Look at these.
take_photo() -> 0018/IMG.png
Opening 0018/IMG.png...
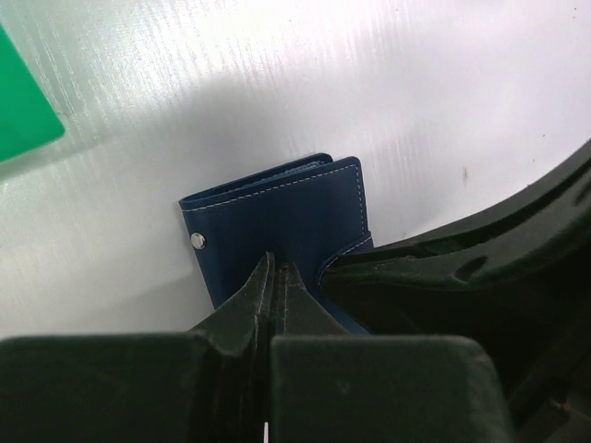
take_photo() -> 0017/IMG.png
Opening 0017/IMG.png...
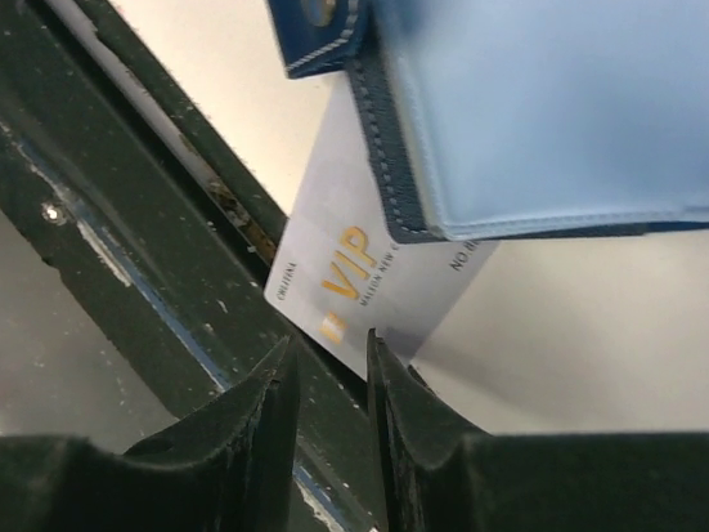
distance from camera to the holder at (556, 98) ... 0.09 m
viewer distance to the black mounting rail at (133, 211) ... 0.20 m
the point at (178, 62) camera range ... 0.15 m
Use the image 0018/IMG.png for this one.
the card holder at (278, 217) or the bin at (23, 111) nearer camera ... the bin
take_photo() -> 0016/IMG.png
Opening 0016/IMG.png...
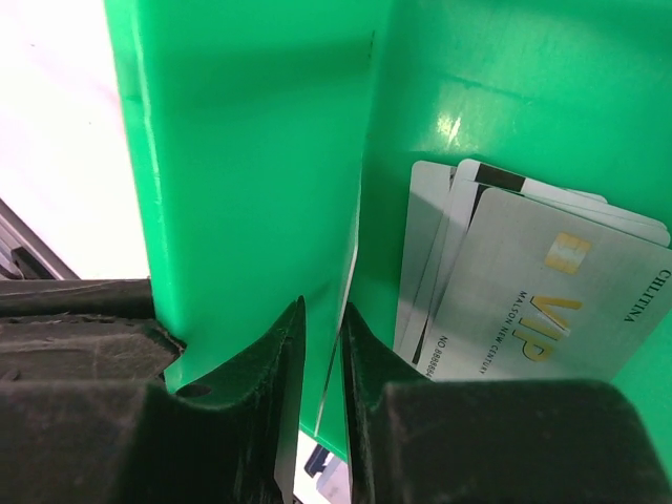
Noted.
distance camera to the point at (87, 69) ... 0.21 m
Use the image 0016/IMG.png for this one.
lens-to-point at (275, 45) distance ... 0.08 m
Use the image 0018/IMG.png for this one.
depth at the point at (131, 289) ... 0.13 m
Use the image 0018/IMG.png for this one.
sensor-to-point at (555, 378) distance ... 0.08 m
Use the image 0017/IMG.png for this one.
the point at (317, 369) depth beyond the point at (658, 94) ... 0.10 m
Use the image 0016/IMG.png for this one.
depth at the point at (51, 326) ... 0.10 m
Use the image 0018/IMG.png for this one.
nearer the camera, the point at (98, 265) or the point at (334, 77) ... the point at (98, 265)
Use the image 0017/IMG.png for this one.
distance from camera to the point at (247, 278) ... 0.18 m
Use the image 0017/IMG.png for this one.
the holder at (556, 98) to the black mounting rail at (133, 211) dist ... 0.16 m
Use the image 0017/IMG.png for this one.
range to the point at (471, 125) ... 0.10 m
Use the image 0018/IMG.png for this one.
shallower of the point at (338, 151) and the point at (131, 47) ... the point at (131, 47)
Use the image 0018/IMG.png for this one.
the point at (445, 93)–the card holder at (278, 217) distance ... 0.13 m
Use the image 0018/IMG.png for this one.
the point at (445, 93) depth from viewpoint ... 0.20 m
